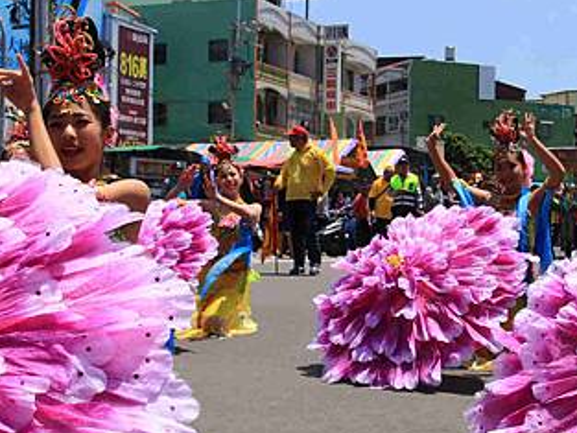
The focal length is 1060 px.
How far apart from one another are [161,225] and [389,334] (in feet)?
6.95

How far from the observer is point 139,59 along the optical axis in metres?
47.2

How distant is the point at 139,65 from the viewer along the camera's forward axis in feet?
155

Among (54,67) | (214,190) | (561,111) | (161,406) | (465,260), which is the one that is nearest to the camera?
(161,406)

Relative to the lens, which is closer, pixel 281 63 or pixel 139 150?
pixel 139 150

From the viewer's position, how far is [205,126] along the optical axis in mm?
51086

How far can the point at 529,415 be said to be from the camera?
381cm

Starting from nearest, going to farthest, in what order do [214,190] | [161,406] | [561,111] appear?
[161,406] → [214,190] → [561,111]

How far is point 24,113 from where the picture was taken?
382 centimetres

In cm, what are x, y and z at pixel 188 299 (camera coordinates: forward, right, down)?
(266, -25, 21)

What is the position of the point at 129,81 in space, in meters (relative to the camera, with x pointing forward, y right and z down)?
(46.70, -6.88, -5.85)

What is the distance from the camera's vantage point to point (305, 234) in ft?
50.3

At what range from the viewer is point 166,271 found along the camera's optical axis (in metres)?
2.73

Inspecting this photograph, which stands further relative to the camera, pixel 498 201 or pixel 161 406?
pixel 498 201

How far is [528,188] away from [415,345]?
5.28 feet

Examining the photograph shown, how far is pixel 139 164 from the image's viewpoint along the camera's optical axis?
35336mm

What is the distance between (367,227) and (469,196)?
8.84m

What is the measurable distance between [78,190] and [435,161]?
537 cm

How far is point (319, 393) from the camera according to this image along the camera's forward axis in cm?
664

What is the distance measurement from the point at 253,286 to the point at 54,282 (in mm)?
11648

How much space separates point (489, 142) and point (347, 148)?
136 feet

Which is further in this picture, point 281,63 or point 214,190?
point 281,63

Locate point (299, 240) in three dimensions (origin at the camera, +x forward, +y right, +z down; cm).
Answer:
(1532, 16, 35)
